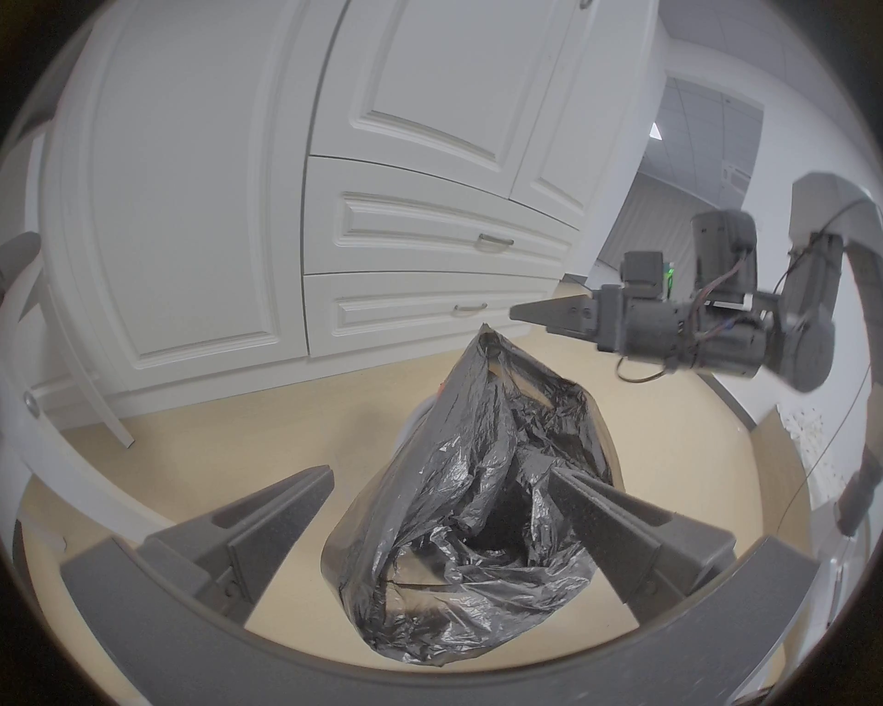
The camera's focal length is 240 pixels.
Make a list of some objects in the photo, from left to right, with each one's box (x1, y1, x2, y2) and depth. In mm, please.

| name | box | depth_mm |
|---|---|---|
| white cabinet | [304, 157, 579, 279] | 334 |
| white cabinet | [304, 272, 557, 357] | 445 |

